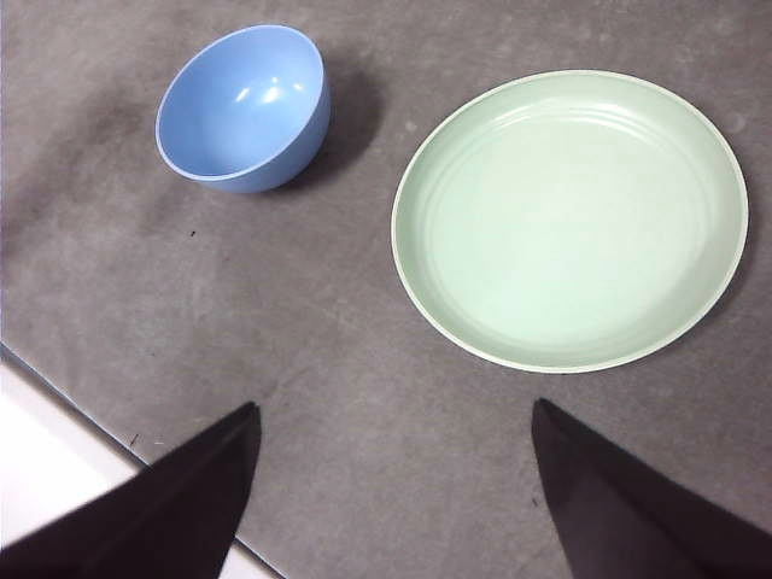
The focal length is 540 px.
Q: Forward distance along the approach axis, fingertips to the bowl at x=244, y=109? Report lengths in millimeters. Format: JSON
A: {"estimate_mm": 361}
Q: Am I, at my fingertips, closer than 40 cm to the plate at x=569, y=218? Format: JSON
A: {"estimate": true}
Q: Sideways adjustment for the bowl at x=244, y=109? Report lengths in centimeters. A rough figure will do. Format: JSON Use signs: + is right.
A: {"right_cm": -12}
